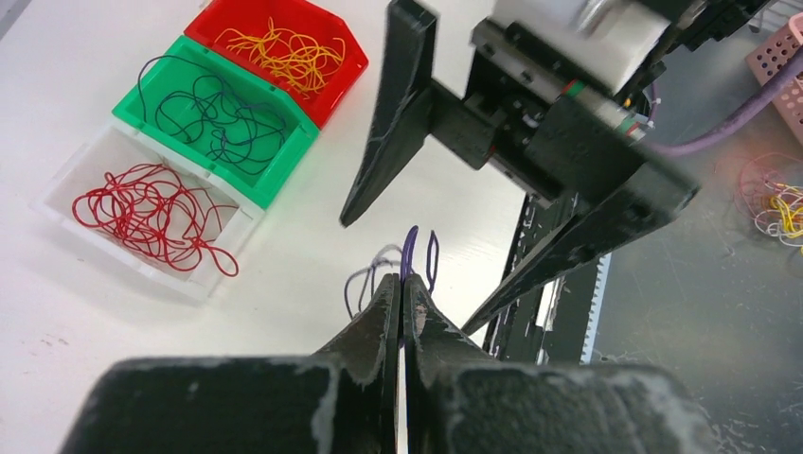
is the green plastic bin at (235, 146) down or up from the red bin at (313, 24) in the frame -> down
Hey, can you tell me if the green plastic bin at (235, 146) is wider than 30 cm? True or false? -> false
